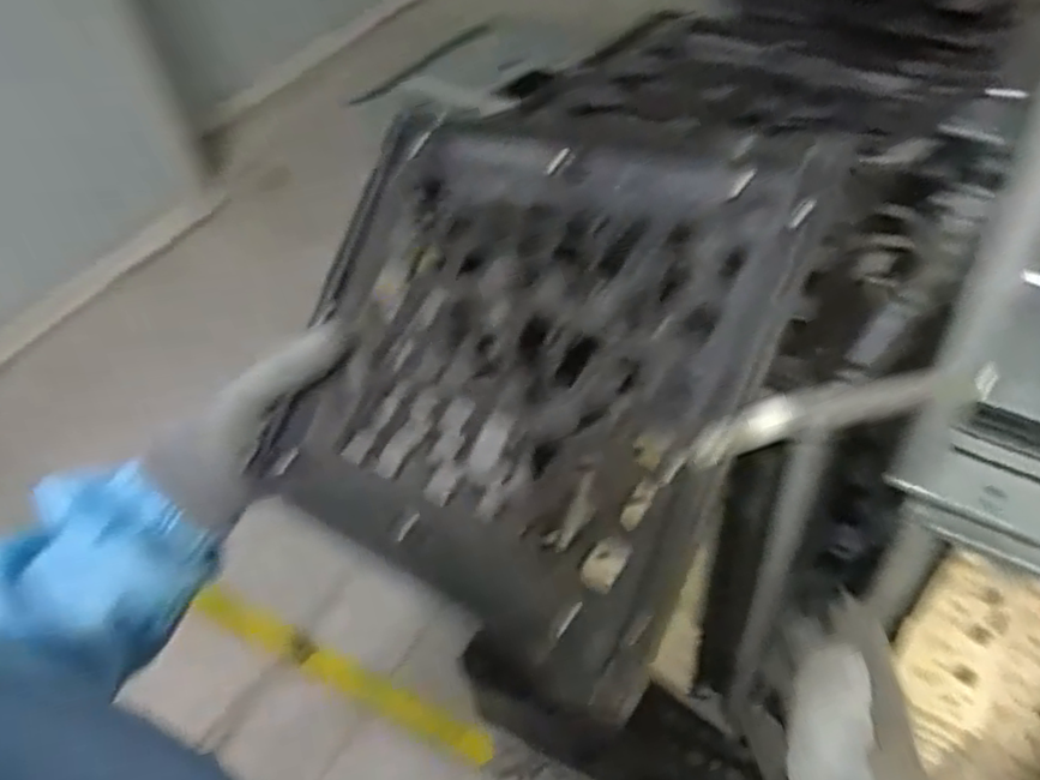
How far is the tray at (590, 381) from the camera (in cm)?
38.6
